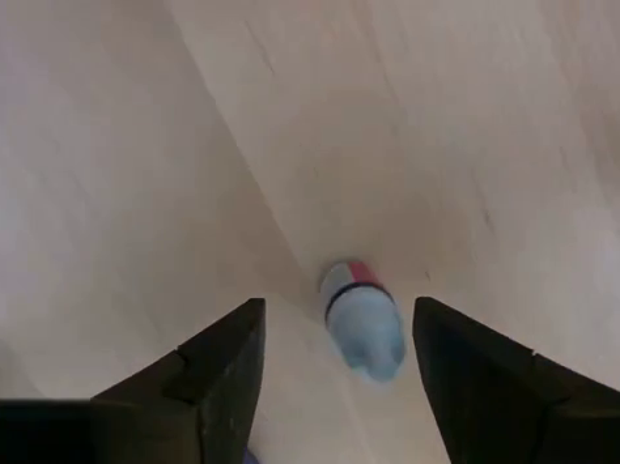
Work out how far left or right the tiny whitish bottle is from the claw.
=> right 0.4 centimeters
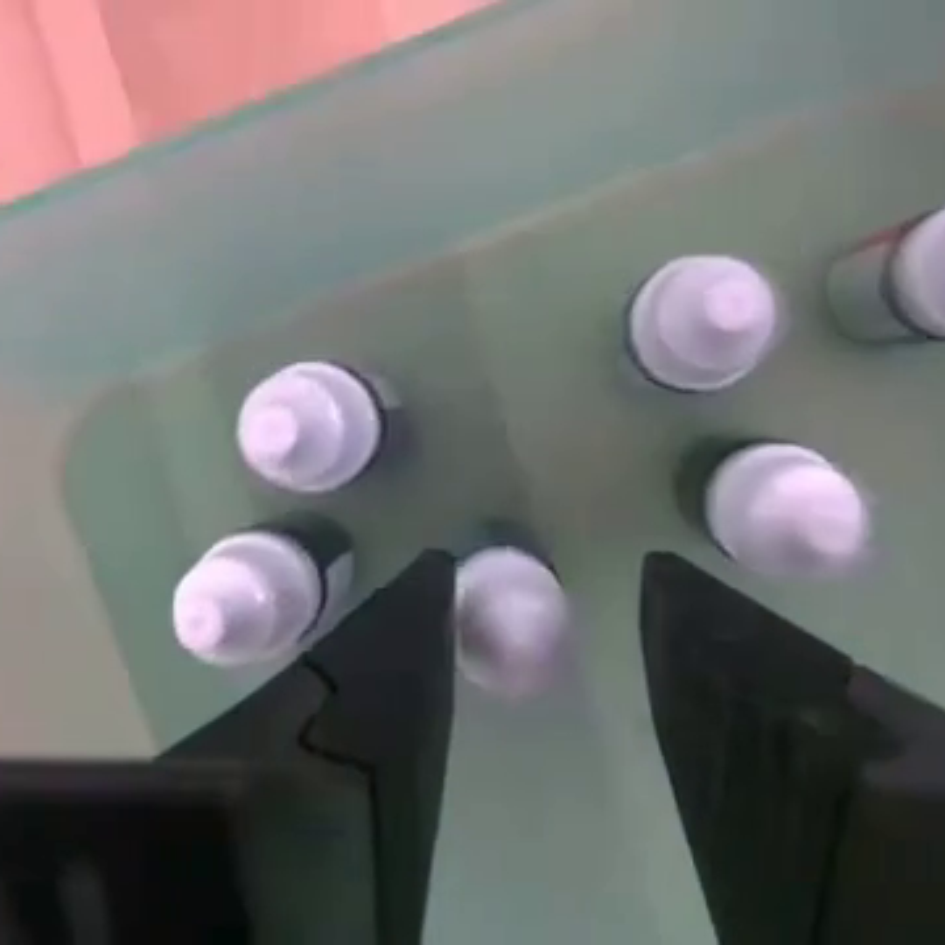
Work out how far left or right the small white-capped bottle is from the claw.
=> left 0.5 centimeters
